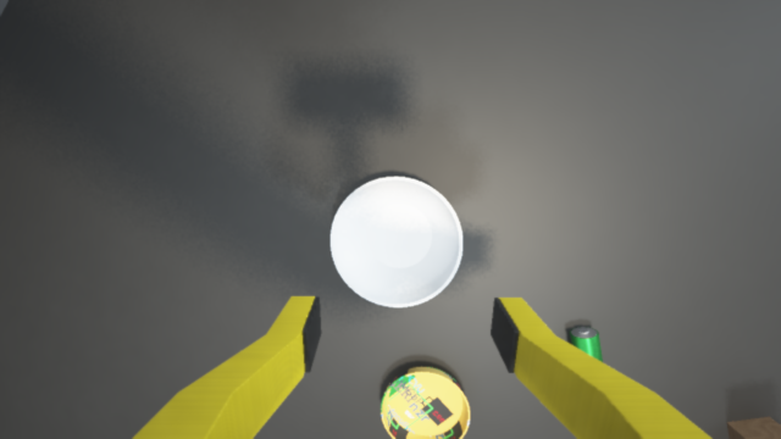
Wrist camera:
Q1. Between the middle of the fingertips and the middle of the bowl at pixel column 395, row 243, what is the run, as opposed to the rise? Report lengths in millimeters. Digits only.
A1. 18

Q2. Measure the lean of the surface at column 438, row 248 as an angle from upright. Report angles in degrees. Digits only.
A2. 45

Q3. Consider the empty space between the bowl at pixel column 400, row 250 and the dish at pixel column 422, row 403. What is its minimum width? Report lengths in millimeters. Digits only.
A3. 59

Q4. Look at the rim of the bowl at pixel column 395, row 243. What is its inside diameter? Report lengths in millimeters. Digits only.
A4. 85

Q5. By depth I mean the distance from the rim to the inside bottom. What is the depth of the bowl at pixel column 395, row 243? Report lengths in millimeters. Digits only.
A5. 27

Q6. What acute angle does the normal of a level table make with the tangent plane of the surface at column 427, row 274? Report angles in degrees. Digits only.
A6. 40

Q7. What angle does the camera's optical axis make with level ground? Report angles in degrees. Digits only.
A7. 79

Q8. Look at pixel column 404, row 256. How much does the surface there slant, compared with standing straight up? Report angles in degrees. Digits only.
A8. 90

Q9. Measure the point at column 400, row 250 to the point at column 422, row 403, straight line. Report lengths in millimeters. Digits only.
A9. 125

